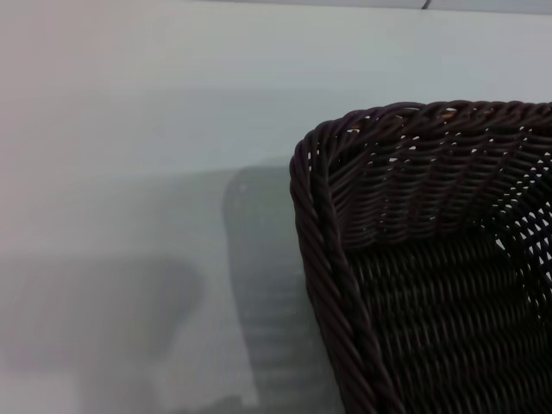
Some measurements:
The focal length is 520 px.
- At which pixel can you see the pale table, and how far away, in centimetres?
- (130, 129), 32 cm
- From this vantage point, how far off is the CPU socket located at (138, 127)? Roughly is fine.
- I can't answer that: there isn't a CPU socket in the photo.
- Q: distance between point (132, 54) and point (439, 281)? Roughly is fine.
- Approximately 24 cm.
